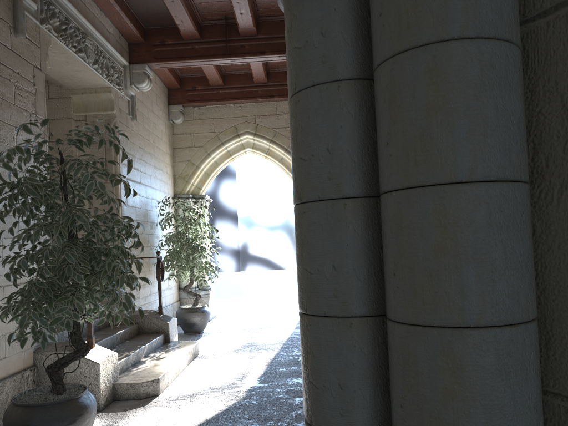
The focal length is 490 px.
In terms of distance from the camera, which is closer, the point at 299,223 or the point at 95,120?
the point at 299,223

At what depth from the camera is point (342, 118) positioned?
3.15ft

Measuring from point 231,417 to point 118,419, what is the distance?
674 millimetres

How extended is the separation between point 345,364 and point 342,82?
0.55 metres

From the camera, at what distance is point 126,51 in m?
5.05

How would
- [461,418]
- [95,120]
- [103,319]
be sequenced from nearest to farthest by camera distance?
[461,418] < [103,319] < [95,120]

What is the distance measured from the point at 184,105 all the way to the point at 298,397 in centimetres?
469

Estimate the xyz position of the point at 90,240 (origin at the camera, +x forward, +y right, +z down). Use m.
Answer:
(2.45, -0.97, 0.02)

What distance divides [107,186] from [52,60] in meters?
1.20

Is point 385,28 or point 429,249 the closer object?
point 429,249

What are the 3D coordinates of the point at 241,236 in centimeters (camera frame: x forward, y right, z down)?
(854, -75, 1)

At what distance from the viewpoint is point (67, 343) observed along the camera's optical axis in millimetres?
3184

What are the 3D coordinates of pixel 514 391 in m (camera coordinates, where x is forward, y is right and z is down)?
(0.78, 0.37, 0.25)

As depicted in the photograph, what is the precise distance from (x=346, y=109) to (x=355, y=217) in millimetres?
212

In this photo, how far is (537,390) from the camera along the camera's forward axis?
32.1 inches

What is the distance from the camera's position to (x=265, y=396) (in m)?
3.18

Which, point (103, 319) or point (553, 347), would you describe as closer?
point (553, 347)

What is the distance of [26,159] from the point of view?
2320mm

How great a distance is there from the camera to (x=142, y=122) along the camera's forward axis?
17.9 ft

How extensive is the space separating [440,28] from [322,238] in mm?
425

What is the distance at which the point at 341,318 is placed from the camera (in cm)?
96

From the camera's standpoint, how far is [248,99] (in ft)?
21.5

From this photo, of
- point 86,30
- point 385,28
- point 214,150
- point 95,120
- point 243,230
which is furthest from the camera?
point 243,230
